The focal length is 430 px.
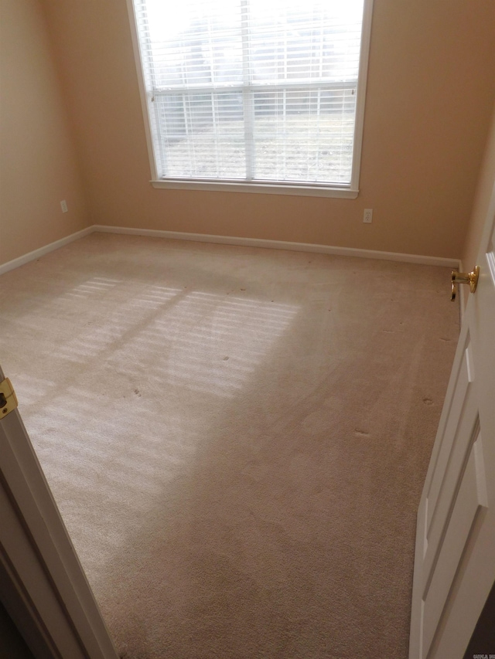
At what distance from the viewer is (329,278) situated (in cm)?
325

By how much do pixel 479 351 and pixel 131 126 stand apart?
3.83 m

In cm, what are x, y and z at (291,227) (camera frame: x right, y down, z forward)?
(38, -88, 369)

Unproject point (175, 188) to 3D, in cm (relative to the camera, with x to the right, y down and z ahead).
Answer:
(-66, -130, 394)

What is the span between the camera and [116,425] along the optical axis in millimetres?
1969

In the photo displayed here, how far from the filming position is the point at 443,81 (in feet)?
9.14

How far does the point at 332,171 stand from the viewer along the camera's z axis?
3.37 m

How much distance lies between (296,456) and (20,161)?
342 cm

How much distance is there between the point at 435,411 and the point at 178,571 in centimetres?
127

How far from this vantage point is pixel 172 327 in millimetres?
2709

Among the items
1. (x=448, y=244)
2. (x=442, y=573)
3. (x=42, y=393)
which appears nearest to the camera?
(x=442, y=573)

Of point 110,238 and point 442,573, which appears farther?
point 110,238

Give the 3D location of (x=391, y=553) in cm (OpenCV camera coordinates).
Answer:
(46, 72, 138)

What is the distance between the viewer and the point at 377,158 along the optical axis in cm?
318

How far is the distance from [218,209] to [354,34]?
166 centimetres

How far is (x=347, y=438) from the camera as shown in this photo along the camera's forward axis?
1821mm

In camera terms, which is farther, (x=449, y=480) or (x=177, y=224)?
(x=177, y=224)

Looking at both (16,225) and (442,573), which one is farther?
(16,225)

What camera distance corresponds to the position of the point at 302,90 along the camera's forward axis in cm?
318

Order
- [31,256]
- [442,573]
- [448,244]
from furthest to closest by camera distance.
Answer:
1. [31,256]
2. [448,244]
3. [442,573]

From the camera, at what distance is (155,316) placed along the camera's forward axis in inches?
112

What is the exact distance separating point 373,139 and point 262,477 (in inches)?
102

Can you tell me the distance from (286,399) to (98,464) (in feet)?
2.89
